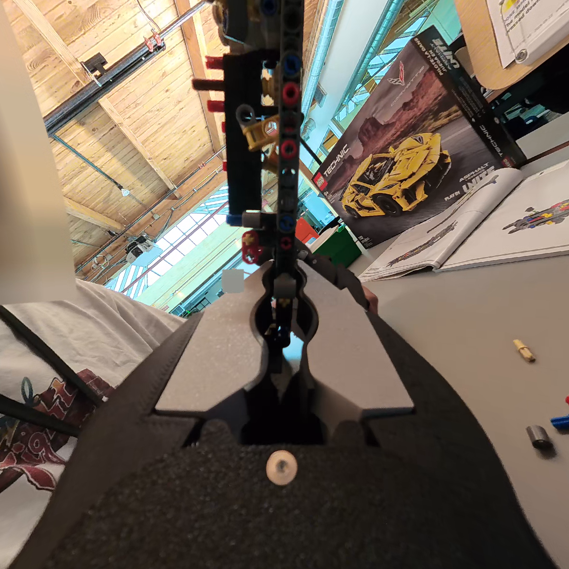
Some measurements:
Query: Depth of the spot at pixel (243, 392) from the viewer? Measure in meters.
Result: about 0.068 m
Query: Depth of the spot at pixel (150, 118) from the viewer? Measure in meters.
Result: about 3.580 m
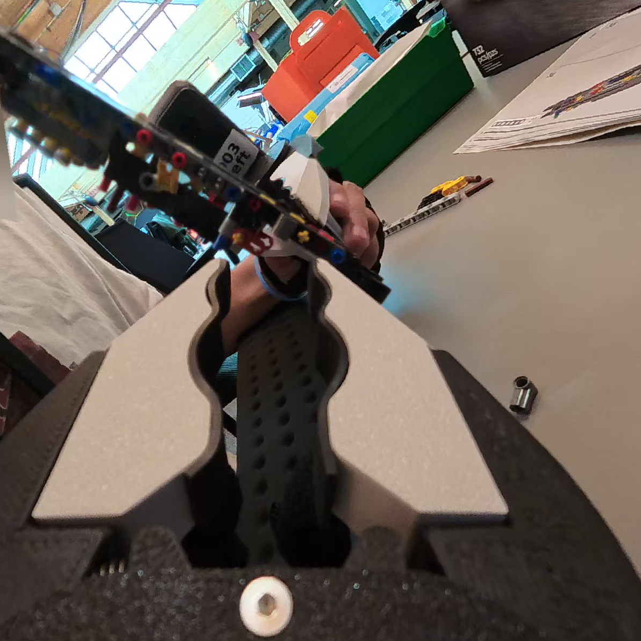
Query: Depth of the spot at pixel (322, 358) from the viewer? Measure in meters.
Result: about 0.108 m
Query: Depth of the spot at pixel (548, 8) from the viewer? Measure in meters.
Result: about 0.501 m
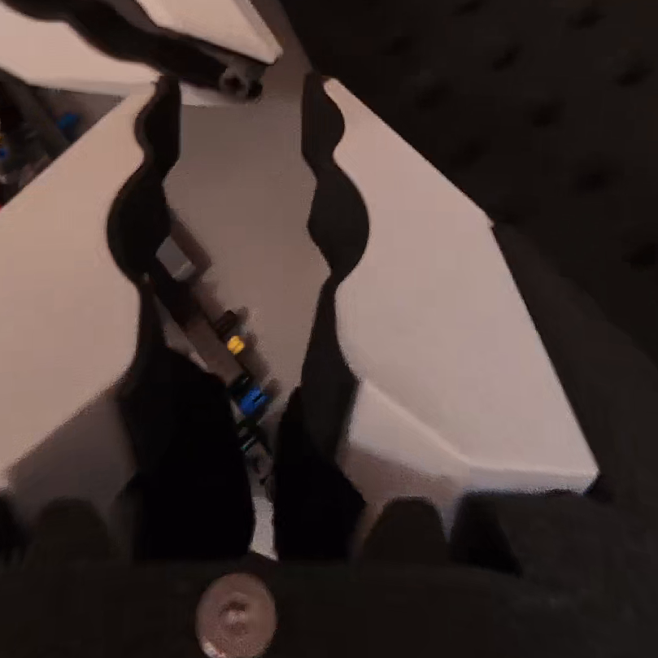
Query: Depth of the spot at pixel (480, 319) from the viewer? Measure in meters.
Result: about 0.085 m
Query: Depth of the spot at pixel (586, 506) from the viewer? Measure in meters.
Result: about 0.071 m
